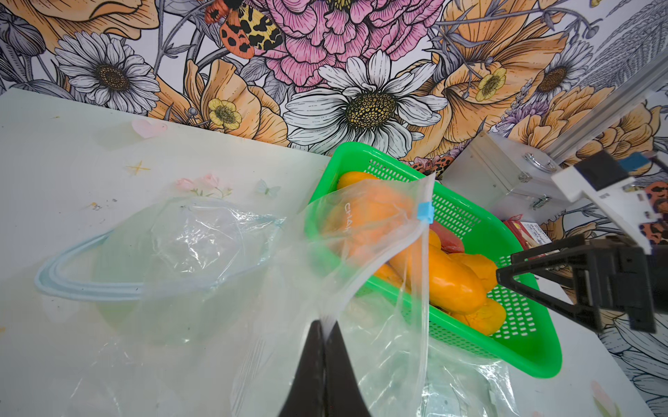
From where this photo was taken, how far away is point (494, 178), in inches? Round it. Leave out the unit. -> 21
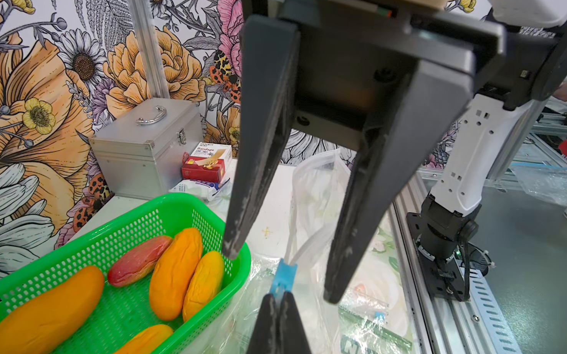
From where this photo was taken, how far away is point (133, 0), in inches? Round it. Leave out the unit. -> 26
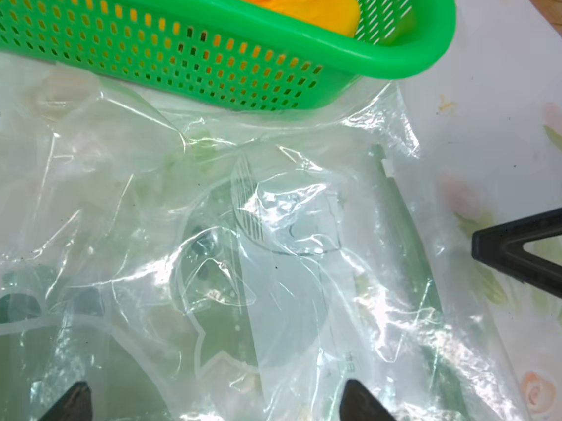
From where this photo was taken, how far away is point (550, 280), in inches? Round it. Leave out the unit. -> 8
